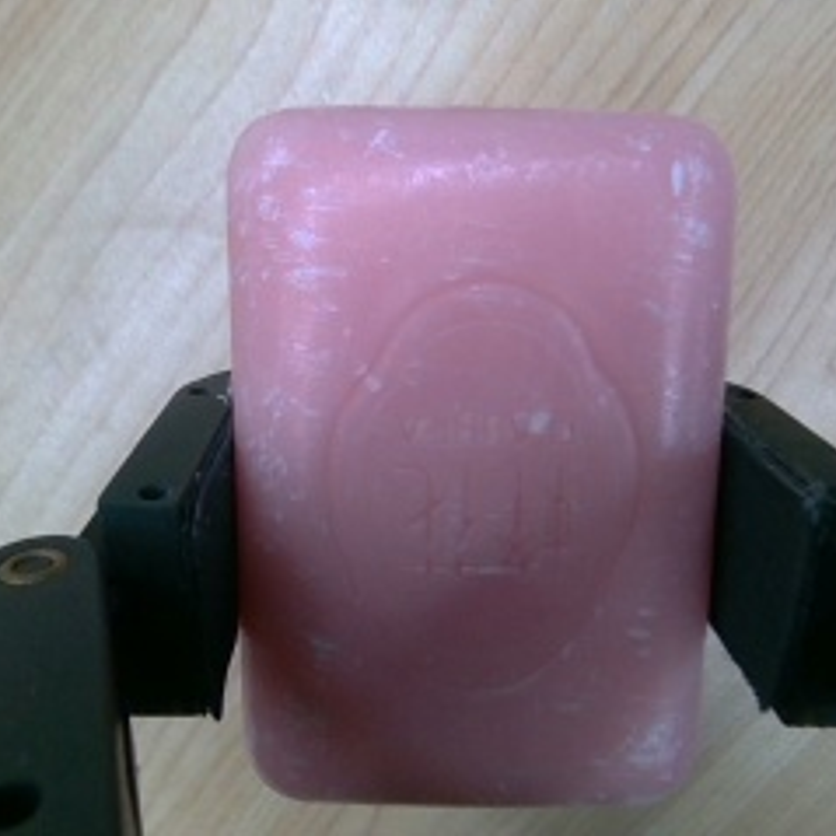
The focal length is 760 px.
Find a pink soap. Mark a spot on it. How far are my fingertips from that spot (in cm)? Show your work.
Where the fingertips would meet: pixel (452, 430), depth ≈ 11.2 cm
Pink soap: pixel (480, 250), depth ≈ 7.3 cm
Forward = object depth − fingertip depth = 7.3 − 11.2 = -3.9 cm
Right of the fingertips ≈ -0.1 cm
Down from the fingertips ≈ -1.8 cm
Straight-line distance = √(forward² + right² + down²) = √((-3.9)² + (-0.1)² + (-1.8)²) = 4.3 cm
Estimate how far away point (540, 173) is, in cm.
7.2
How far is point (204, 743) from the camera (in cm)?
15.2
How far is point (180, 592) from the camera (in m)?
0.07
